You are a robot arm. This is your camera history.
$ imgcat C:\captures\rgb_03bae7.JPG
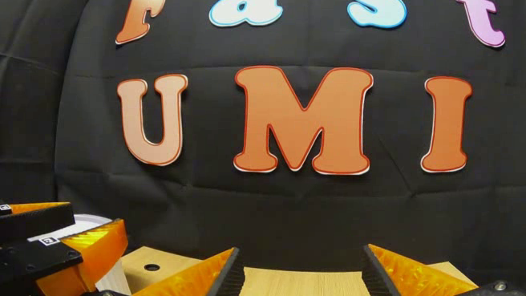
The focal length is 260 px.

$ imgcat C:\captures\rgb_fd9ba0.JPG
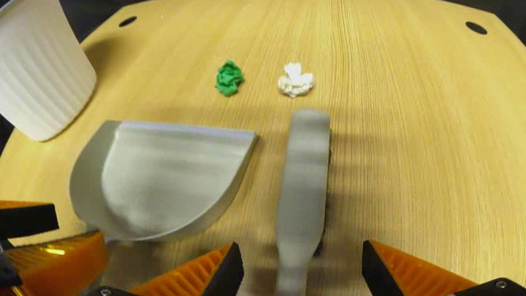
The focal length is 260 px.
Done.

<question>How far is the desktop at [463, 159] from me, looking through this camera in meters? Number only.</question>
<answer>0.198</answer>
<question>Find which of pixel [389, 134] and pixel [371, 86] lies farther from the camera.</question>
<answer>pixel [371, 86]</answer>
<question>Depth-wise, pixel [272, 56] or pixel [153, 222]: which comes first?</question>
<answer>pixel [153, 222]</answer>
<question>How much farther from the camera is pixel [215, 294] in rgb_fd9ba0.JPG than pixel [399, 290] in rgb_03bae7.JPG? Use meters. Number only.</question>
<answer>0.020</answer>
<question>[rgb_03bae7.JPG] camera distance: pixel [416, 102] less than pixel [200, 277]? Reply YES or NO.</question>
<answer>NO</answer>
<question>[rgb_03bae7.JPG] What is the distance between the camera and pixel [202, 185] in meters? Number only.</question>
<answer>0.690</answer>
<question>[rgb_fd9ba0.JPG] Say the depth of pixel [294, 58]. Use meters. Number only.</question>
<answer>0.313</answer>
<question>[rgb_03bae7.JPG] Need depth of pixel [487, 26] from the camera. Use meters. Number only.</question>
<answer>0.497</answer>
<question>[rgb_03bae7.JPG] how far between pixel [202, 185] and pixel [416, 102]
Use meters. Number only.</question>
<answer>0.627</answer>
